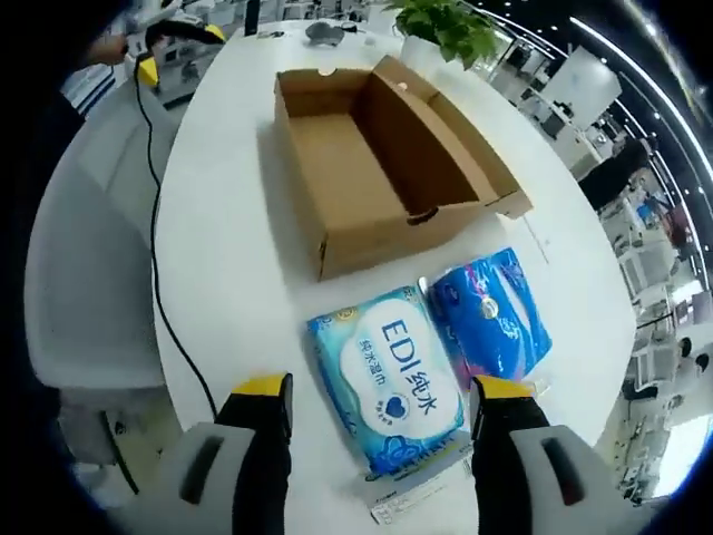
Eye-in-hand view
Input: What is the distance between the camera and the light blue wipes pack @ x=384, y=379?
Output: Around 15.2 centimetres.
Input: Quick one: how much further out is the point at x=549, y=127 than the point at x=196, y=347?
Output: 260.7 centimetres farther.
Input: From this vantage point, how far off is the darker blue pack @ x=490, y=312?
Output: I'd say 19.7 centimetres.
Input: Tell me how far it is between the point at x=416, y=422 and the light blue wipes pack @ x=384, y=379.
Output: Around 4.2 centimetres, point to point.
Input: Can you tell me whether the point at x=416, y=422 or the point at x=433, y=234 is closer to the camera?
Output: The point at x=416, y=422 sits closer.
Input: Work out how far the point at x=404, y=124 is from the camera's viewpoint.
Output: The depth is 25.6 centimetres.
Input: For this photo, is the point at x=333, y=71 or the point at x=193, y=206 closer to the camera?
Output: The point at x=193, y=206 is closer to the camera.
